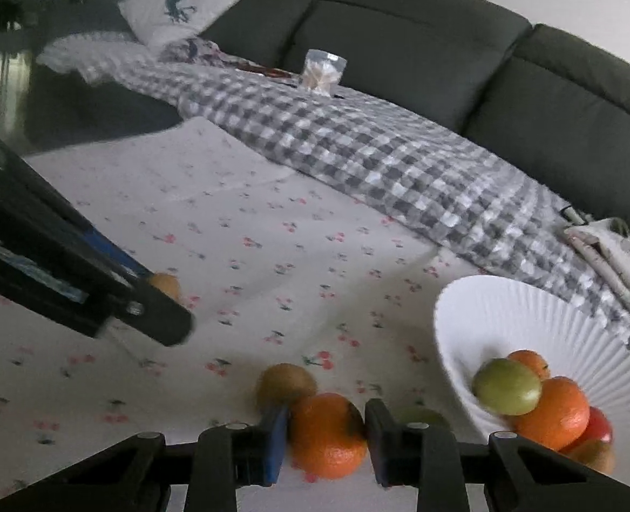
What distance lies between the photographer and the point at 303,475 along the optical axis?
0.156 meters

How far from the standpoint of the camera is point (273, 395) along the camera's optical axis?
172 millimetres

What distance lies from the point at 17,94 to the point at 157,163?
2.280 metres

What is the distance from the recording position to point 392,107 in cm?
85.3

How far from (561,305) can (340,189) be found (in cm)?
25.8

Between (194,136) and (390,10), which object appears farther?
(390,10)

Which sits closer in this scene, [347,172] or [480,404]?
[480,404]

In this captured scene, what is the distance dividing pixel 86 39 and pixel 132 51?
33.5 cm

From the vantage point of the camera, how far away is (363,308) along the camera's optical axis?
270mm

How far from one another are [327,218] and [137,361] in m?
0.242

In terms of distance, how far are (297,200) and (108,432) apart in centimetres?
30.6

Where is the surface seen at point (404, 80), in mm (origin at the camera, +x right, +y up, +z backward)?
(217, 447, -928)

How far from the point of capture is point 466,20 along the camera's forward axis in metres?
0.880

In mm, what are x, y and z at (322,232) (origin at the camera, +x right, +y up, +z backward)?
(7, 21, -358)

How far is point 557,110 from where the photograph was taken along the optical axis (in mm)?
746

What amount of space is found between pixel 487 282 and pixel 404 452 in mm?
215

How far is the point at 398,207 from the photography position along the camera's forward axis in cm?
41.4

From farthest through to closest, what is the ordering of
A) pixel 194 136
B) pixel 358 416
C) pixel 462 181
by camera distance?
pixel 194 136, pixel 462 181, pixel 358 416

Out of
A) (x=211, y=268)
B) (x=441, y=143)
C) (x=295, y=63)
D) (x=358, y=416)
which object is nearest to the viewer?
(x=358, y=416)

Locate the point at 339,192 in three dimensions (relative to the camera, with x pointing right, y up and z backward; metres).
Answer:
(0.026, 0.070, -0.443)

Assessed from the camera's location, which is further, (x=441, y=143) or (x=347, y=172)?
(x=441, y=143)

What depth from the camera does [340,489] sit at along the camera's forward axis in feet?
0.504

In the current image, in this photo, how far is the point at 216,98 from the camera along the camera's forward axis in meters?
0.553
